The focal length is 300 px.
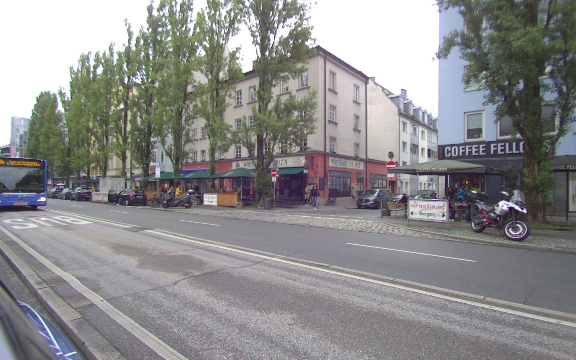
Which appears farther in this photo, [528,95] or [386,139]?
[386,139]

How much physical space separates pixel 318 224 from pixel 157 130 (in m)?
23.8

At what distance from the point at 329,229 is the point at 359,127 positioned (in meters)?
23.1

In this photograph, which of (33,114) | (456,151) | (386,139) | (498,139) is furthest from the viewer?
(33,114)

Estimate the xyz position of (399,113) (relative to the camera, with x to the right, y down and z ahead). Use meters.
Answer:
(15.71, -8.61, 40.69)

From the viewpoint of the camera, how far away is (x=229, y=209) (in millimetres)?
21957

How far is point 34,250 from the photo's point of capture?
6.47 m

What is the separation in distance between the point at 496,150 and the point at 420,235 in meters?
11.9

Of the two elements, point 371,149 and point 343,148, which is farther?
point 371,149

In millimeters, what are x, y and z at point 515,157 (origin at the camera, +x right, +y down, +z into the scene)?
(13325, -1228, 17178)

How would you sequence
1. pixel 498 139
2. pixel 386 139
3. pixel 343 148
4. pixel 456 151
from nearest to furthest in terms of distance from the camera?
pixel 498 139 → pixel 456 151 → pixel 343 148 → pixel 386 139

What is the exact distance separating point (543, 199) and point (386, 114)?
31.4 meters

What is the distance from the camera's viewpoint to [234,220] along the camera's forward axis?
1481 centimetres

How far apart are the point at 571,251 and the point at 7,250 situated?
13.1 m

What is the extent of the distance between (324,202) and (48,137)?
2942 inches

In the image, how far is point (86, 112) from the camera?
164ft

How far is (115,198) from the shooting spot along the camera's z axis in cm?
2709

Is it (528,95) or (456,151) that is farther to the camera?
(456,151)

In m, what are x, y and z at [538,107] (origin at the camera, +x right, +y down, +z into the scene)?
(9.65, -2.64, 11.34)

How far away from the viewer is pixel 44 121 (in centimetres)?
7094

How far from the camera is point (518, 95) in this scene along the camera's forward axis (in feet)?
37.4

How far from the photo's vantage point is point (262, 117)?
1934cm

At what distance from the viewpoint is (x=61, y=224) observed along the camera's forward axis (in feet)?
34.8
